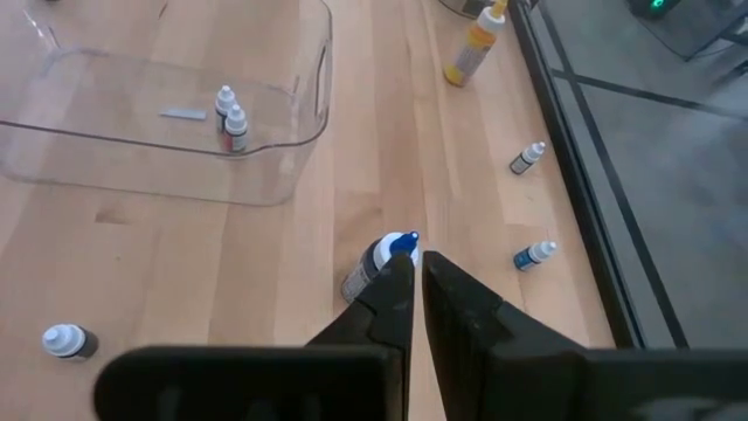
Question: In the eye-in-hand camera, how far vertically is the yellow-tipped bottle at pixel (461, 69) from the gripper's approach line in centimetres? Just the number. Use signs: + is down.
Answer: -5.5

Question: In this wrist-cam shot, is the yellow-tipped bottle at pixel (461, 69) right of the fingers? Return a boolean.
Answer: True

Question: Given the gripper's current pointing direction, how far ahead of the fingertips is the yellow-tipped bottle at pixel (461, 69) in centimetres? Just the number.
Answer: 40.5

